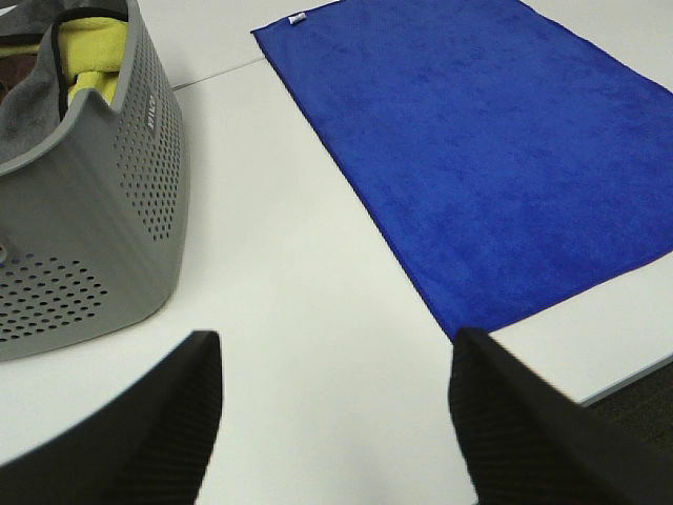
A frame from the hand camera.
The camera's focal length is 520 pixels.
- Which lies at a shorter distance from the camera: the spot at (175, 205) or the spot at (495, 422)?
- The spot at (495, 422).
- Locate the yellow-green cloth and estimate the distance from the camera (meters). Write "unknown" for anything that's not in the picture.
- (89, 58), 0.488 meters
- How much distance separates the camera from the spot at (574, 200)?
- 0.465 meters.
